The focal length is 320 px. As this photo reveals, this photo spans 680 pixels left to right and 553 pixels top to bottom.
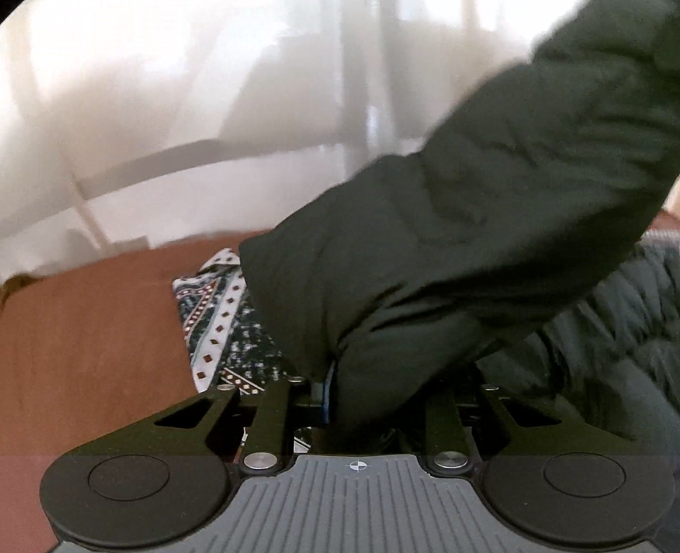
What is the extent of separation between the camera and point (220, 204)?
17.34 inches

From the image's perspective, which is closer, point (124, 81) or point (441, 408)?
point (441, 408)

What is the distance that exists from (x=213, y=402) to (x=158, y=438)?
0.03 meters

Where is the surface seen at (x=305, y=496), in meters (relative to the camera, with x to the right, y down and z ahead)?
(-0.007, 0.040, 0.049)

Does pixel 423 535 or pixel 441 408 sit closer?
pixel 423 535

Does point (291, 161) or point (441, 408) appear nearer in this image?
point (441, 408)

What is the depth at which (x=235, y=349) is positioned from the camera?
0.988 ft

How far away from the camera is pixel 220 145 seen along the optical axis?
1.252ft

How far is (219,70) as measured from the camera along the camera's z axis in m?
0.31

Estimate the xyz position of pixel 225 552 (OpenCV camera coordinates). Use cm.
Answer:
(-1.8, 4.2, 3.3)

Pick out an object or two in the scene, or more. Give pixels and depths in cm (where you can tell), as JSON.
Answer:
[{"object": "patterned cloth", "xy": [221, 324], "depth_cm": 32.5}, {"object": "jacket-like garment", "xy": [494, 220]}, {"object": "reddish-brown table", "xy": [91, 341], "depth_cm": 30.9}, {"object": "grey ribbed garment", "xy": [637, 324]}]

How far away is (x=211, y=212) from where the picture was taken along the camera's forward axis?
0.45 meters

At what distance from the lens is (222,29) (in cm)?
27.8

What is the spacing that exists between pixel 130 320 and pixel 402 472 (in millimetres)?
390

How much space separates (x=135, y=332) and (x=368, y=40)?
1.470 ft

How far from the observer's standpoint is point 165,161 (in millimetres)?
377

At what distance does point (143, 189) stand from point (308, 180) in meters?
0.25

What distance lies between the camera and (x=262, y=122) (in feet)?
1.22
